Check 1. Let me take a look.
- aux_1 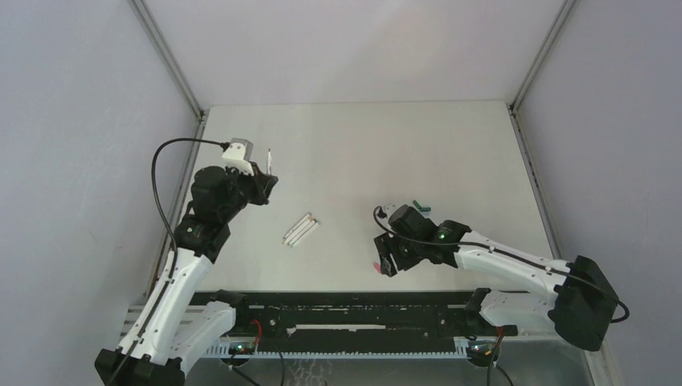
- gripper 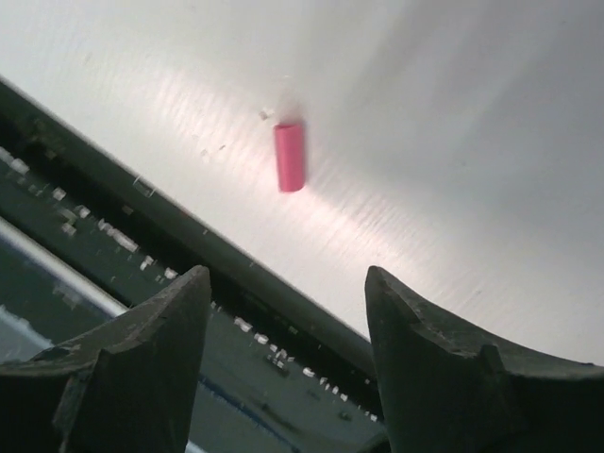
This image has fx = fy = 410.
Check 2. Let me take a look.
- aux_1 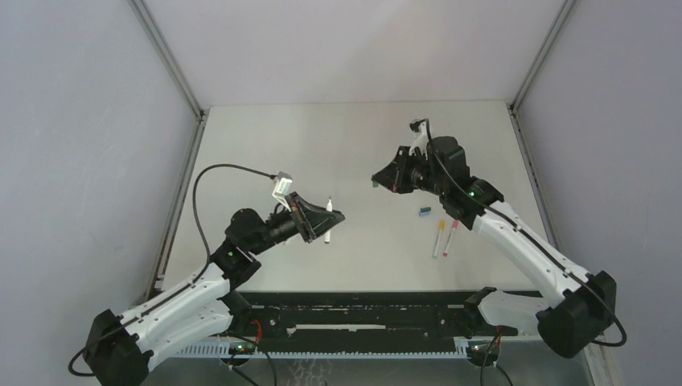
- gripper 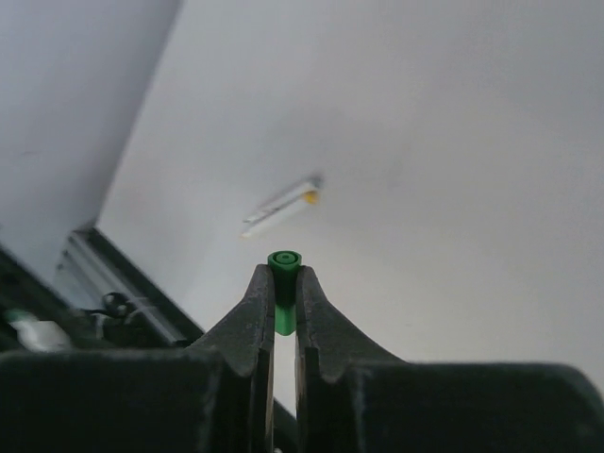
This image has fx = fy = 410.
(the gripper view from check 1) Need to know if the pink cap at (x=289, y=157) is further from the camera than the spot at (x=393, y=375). Yes
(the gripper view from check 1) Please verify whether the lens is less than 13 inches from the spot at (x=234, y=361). Yes
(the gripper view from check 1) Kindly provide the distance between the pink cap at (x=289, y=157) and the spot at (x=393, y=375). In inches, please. ~4.5 inches
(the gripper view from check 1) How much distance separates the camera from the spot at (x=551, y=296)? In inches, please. ~7.5 inches
